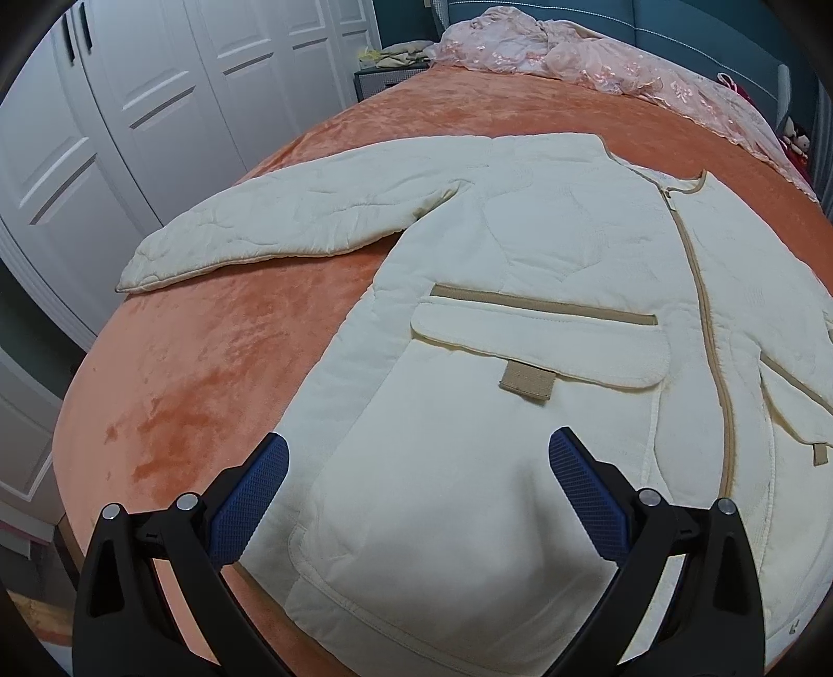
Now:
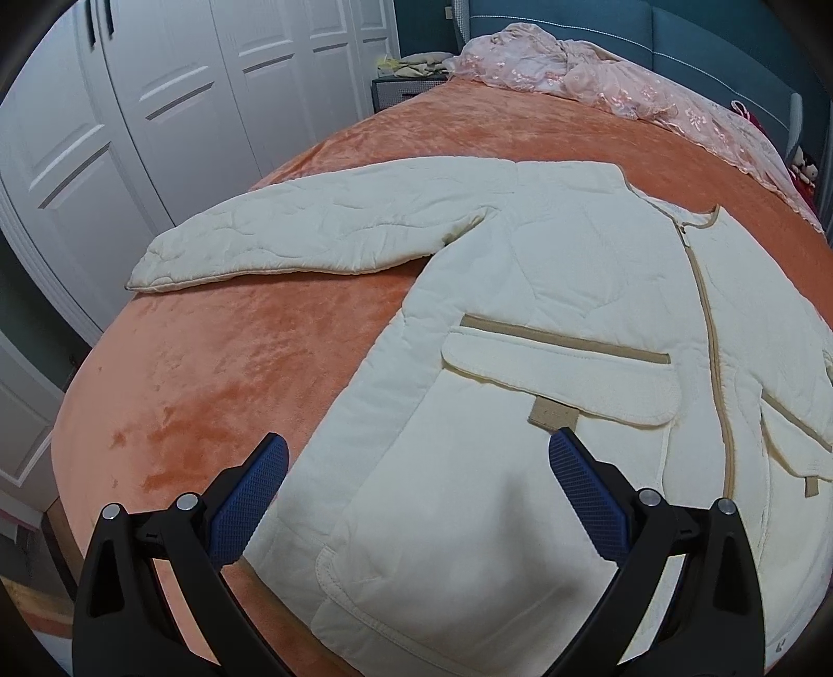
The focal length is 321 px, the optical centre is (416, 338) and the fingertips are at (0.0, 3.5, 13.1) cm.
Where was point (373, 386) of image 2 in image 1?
[342, 360]
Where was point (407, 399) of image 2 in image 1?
[375, 370]
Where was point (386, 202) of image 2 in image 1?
[359, 184]
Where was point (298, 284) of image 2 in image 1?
[275, 270]
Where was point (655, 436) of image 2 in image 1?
[643, 399]
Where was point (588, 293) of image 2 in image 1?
[565, 257]
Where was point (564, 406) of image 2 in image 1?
[538, 370]
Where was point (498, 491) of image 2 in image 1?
[470, 461]
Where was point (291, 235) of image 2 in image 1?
[268, 223]
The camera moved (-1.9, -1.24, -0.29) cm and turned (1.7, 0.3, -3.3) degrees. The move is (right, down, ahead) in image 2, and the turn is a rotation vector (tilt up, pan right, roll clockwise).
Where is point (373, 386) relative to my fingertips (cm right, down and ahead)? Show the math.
Match in image 1: (342, 360)
Lens distortion: small
With the camera's turn undone = (342, 360) rotated by (-1.7, -0.3, 3.3) degrees = (339, 365)
Parallax in x = 339 - 373 = -34 px
Pixels from centre = 339 - 416 = -77 px
Depth = (focal length * move right - pixels from centre * move ahead) / parallax = (321 * (-1.9) - (-77) * (-0.29)) / (-34) = (-609.9 - 22.33) / (-34) = -632.23 / (-34) = 18.6 cm
Right of the camera = (x - centre x) * depth / focal length = (373 - 416) * 18.6 / 321 = -2.5 cm
Down from the camera = (y - centre y) * depth / focal length = (386 - 338) * 18.6 / 321 = 2.8 cm
From the fingertips = (right, down, depth) - fingertips = (-2.5, 2.8, 18.6) - (0.0, 3.5, 13.1) = (-2.5, -0.7, 5.5) cm
Is that point where the fingertips would close? no
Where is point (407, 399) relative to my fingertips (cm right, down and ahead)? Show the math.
Match in image 1: (375, 370)
Lens distortion: small
With the camera's turn undone = (375, 370) rotated by (-1.7, -0.3, 3.3) degrees = (371, 377)
Parallax in x = 371 - 407 = -36 px
Pixels from centre = 371 - 416 = -45 px
Depth = (focal length * move right - pixels from centre * move ahead) / parallax = (321 * (-1.9) - (-45) * (-0.29)) / (-36) = (-609.9 - 13.05) / (-36) = -622.95 / (-36) = 17.3 cm
Right of the camera = (x - centre x) * depth / focal length = (407 - 416) * 17.3 / 321 = -0.5 cm
Down from the camera = (y - centre y) * depth / focal length = (399 - 338) * 17.3 / 321 = 3.3 cm
From the fingertips = (right, down, depth) - fingertips = (-0.5, 3.3, 17.3) - (0.0, 3.5, 13.1) = (-0.5, -0.2, 4.2) cm
Is that point where the fingertips would close? no
